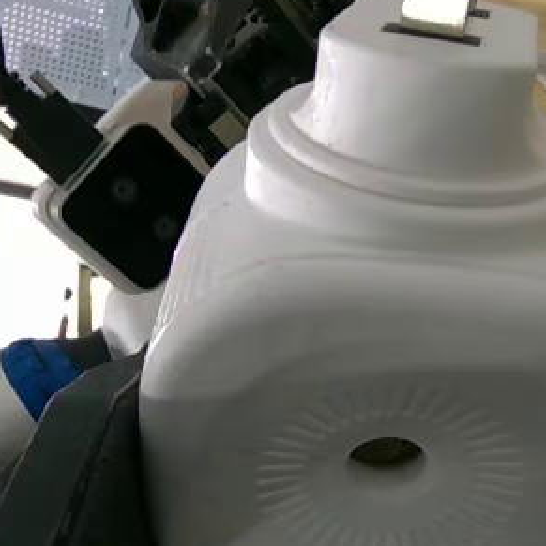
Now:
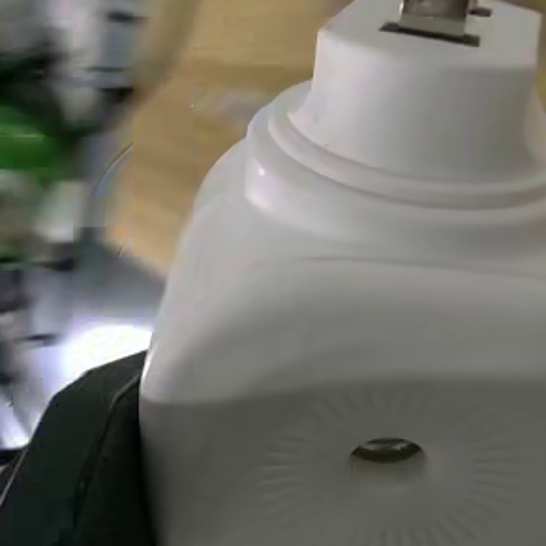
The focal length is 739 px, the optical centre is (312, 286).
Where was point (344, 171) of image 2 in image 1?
moved
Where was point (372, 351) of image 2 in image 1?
moved
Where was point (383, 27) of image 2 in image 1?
on the gripper
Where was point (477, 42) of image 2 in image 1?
on the gripper
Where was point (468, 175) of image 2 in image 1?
moved
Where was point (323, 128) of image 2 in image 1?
moved
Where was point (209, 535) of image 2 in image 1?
on the gripper
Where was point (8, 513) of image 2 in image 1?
on the gripper
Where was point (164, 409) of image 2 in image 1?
on the gripper
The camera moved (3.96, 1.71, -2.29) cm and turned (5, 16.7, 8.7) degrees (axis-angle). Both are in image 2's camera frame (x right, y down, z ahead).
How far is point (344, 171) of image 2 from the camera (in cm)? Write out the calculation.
In image 1: it moved, so can't triangulate
Estimated depth ≈ 7.1 cm
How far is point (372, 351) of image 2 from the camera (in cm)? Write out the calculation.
In image 1: it moved, so can't triangulate
Estimated depth ≈ 6.9 cm
